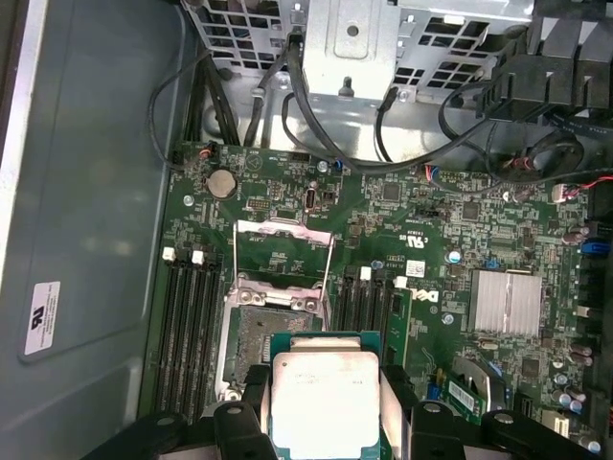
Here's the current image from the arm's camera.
[INFO] nearer to lens (the point at x=575, y=42 / the cpu cover at x=284, y=227): the point at x=575, y=42
[INFO] the point at x=326, y=210 depth estimate: 27.6 centimeters
[INFO] closer one (the point at x=450, y=114, the point at x=300, y=351): the point at x=300, y=351
